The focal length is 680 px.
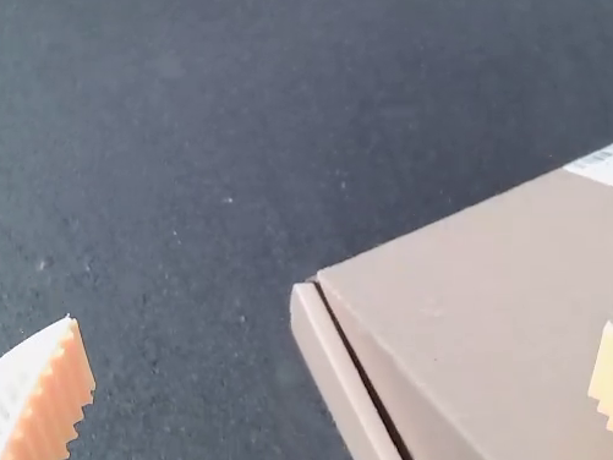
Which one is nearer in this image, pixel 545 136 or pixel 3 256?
pixel 3 256

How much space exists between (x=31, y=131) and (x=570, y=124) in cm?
28.1

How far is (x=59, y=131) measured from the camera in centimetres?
31.5

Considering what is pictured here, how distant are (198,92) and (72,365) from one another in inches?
8.91

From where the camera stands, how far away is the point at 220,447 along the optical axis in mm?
268

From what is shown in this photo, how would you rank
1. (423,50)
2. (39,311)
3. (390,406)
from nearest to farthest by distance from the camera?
1. (390,406)
2. (39,311)
3. (423,50)

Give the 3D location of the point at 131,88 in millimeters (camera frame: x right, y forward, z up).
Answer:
(-89, 325, 71)

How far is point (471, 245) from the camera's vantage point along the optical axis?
0.671 feet

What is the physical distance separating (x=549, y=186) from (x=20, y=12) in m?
0.30

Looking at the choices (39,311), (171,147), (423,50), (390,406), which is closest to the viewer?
(390,406)

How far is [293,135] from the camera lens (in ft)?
1.05

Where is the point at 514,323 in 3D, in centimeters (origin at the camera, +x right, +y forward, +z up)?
(5.9, 18.5, -2.7)

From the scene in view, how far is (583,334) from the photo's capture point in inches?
7.07

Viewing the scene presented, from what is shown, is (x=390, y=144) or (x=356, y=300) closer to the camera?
(x=356, y=300)

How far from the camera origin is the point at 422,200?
0.31 metres

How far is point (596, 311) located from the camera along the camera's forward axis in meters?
0.18

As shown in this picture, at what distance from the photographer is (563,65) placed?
1.125 ft

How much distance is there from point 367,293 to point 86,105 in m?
0.20

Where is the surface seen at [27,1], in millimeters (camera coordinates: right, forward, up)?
(-168, 345, 134)

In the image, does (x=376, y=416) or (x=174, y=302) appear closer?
(x=376, y=416)

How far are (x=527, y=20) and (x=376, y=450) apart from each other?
0.888 ft

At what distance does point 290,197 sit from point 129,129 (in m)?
0.09

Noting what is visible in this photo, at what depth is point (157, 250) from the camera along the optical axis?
0.30 m
